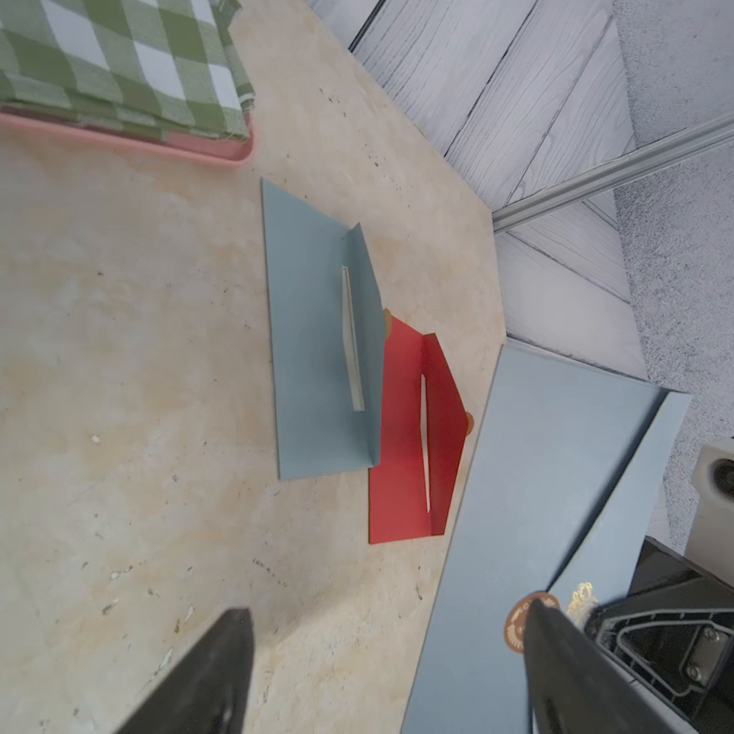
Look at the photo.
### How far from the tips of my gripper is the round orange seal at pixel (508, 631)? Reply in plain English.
The gap between the jaw tips and the round orange seal at pixel (508, 631) is about 114 mm.

